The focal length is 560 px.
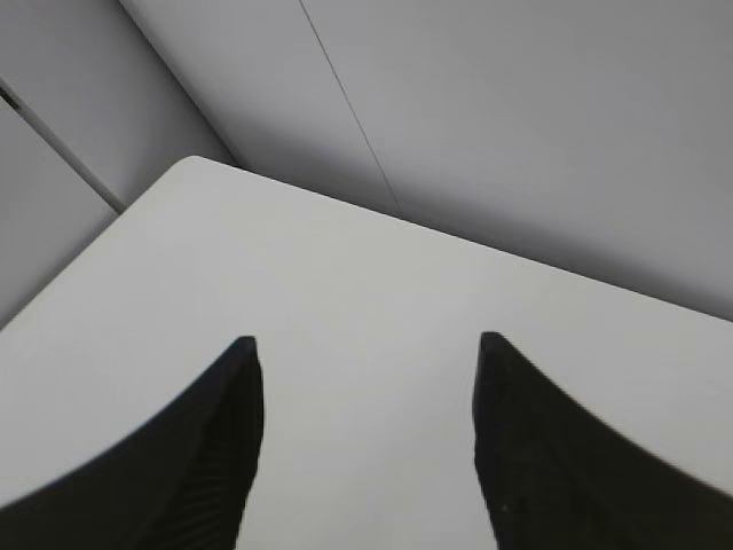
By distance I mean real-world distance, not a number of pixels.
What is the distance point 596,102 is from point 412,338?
22.1cm

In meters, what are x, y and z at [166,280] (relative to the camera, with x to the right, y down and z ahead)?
(-0.225, 0.029, 0.627)

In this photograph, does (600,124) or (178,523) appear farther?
(600,124)

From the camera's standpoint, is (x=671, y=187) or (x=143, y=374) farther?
(x=143, y=374)

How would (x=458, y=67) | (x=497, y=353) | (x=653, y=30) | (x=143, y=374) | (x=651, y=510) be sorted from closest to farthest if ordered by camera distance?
1. (x=651, y=510)
2. (x=497, y=353)
3. (x=653, y=30)
4. (x=458, y=67)
5. (x=143, y=374)

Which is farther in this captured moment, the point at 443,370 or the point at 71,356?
the point at 71,356

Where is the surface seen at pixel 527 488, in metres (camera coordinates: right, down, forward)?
(0.024, 0.035, 0.085)

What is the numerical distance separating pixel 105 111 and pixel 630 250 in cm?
66.1

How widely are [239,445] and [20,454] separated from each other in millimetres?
559

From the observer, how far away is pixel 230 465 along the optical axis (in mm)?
95

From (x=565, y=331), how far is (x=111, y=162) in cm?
63.2

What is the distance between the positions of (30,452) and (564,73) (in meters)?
0.56

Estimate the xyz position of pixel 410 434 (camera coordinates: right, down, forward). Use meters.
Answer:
(0.029, 0.128, 0.399)

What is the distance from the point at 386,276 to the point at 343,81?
6.95 inches

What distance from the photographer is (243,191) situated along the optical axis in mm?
681

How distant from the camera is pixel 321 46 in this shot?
1.565ft

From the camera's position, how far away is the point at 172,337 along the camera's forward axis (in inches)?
22.10

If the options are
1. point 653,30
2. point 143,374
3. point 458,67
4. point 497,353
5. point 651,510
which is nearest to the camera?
point 651,510

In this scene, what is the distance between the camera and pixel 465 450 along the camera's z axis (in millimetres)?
377

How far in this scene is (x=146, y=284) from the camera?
635 millimetres

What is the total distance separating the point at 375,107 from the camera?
0.49 metres

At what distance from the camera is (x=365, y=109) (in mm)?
508

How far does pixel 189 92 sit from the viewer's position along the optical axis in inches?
32.15
